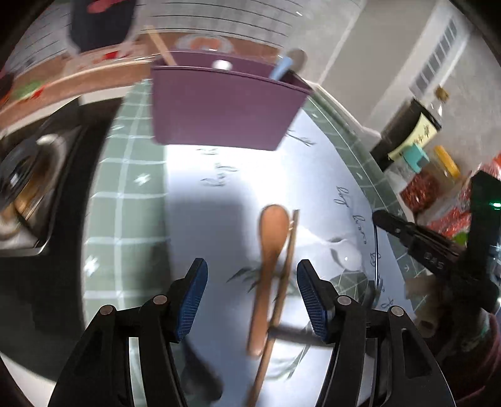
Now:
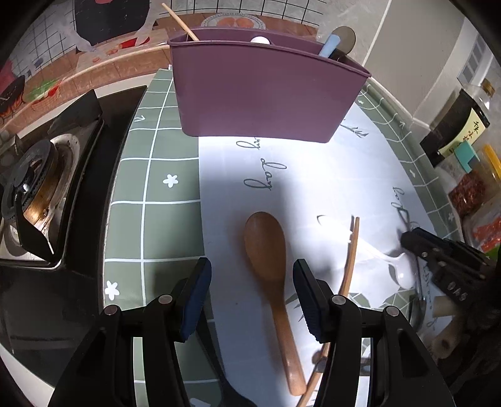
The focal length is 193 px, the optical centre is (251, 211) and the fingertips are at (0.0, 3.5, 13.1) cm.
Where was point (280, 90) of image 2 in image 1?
[235, 107]
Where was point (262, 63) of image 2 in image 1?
[223, 85]
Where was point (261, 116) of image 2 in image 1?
[218, 128]
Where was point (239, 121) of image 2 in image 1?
[200, 132]
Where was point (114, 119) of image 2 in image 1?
[94, 126]
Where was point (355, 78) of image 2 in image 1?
[298, 95]
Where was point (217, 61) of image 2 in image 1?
[186, 83]
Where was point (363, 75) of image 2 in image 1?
[305, 92]
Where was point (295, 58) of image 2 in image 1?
[249, 81]
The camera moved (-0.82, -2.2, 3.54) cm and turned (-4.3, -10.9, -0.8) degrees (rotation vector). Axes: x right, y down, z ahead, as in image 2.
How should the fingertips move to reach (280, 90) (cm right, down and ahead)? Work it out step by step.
Same point in image 1: (235, 107)
Lens distortion: too large to triangulate
Depth by eye: about 14.8 cm
Right of the camera: about 2.6 cm
Down from the camera: about -11.0 cm
Offset = (right, down, depth) - fingertips = (2.6, -11.0, 14.8) - (0.0, 3.5, 13.1) = (2.6, -14.5, 1.7) cm
Between the fingers? no
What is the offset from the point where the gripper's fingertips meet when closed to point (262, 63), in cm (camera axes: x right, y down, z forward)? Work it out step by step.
Same point in image 1: (223, 85)
Lens distortion: too large to triangulate
Depth by eye: about 12.1 cm
Right of the camera: about 0.9 cm
Down from the camera: about -12.0 cm
Offset = (right, down, depth) - fingertips = (0.9, -12.0, 12.1) - (0.0, 3.5, 13.1) = (0.9, -15.5, -1.0) cm
Between the fingers? no
